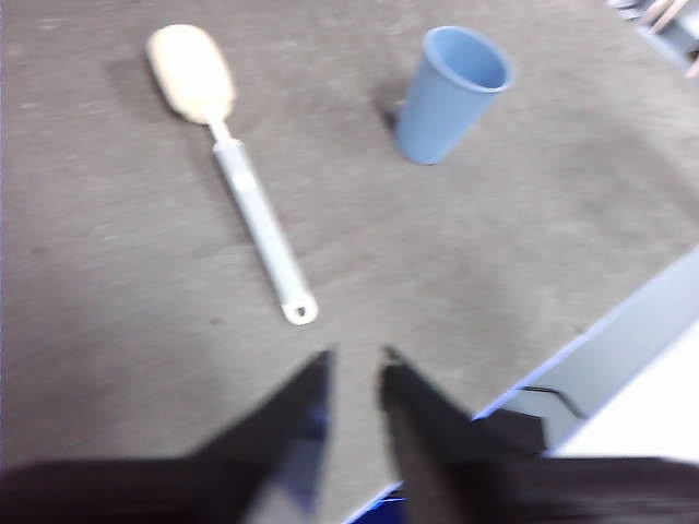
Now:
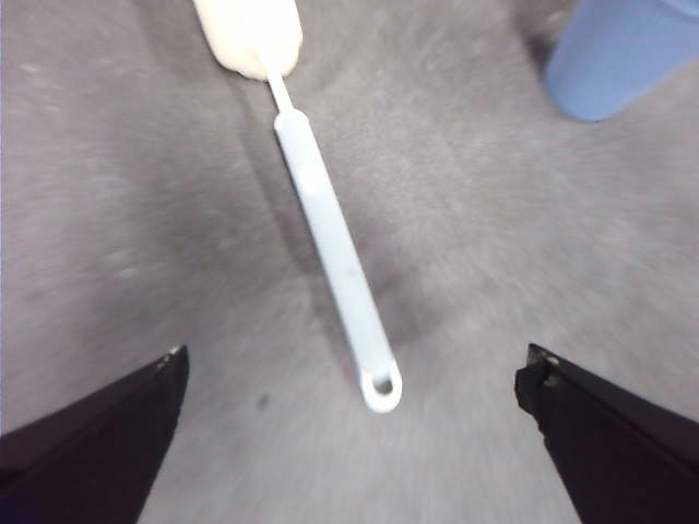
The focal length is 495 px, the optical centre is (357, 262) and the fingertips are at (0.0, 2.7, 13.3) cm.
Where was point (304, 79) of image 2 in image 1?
[232, 125]
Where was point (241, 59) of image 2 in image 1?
[189, 108]
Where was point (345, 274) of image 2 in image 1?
[272, 238]
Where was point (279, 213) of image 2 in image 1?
[218, 206]
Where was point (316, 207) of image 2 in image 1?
[248, 198]
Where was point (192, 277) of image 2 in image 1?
[159, 243]
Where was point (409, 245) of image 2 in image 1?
[311, 230]
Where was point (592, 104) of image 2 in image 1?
[425, 148]
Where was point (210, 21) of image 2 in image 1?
[168, 80]
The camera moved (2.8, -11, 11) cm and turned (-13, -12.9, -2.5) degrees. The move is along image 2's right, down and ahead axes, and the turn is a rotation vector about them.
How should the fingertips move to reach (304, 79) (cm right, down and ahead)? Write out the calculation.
In image 1: (232, 125)
Lens distortion: small
Corrected for the turn = (232, 125) rotated by (13, 12.9, 2.5) degrees = (349, -4)
Parallax in y = -4 - 79 = -83 px
Pixels from centre = -4 - 262 = -266 px
Depth = (focal length · move down - pixels from centre · move ahead) / parallax = (495 · (-11) - (-266) · 11) / (-83) = (-5445 - (-2926)) / (-83) = -2519 / (-83) = 30.3 cm
Right of the camera = (x - centre x) · depth / focal length = (304 - 357) · 30.3 / 495 = -3.2 cm
Down from the camera = (y - centre y) · depth / focal length = (79 - 262) · 30.3 / 495 = -11.2 cm
From the fingertips = (right, down, depth) - fingertips = (-3.2, -11.2, 30.3) - (0.0, 2.7, 13.3) = (-3.2, -13.9, 17.0) cm
Between the fingers? no
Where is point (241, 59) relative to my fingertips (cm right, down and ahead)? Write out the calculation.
In image 1: (189, 108)
Lens distortion: small
Corrected for the turn = (189, 108) rotated by (13, 12.9, 2.5) degrees = (306, -21)
Parallax in y = -21 - 59 = -80 px
Pixels from centre = -21 - 262 = -283 px
Depth = (focal length · move down - pixels from centre · move ahead) / parallax = (495 · (-11) - (-283) · 11) / (-80) = (-5445 - (-3113)) / (-80) = -2332 / (-80) = 29.1 cm
Right of the camera = (x - centre x) · depth / focal length = (241 - 357) · 29.1 / 495 = -6.8 cm
Down from the camera = (y - centre y) · depth / focal length = (59 - 262) · 29.1 / 495 = -11.9 cm
From the fingertips = (right, down, depth) - fingertips = (-6.8, -11.9, 29.1) - (0.0, 2.7, 13.3) = (-6.8, -14.6, 15.8) cm
Between the fingers? no
